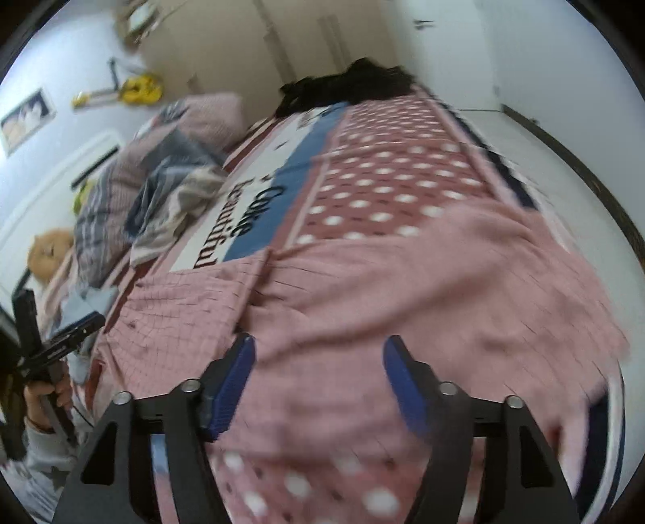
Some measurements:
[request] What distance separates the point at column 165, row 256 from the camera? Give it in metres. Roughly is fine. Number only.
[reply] 0.43
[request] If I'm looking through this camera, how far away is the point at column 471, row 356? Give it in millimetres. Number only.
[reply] 121
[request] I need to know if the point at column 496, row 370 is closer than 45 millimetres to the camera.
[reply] Nope.
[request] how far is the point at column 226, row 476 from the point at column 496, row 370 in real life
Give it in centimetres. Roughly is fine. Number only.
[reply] 21
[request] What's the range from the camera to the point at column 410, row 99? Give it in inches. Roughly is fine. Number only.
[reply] 24
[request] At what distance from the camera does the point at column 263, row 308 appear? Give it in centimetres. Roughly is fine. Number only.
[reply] 22
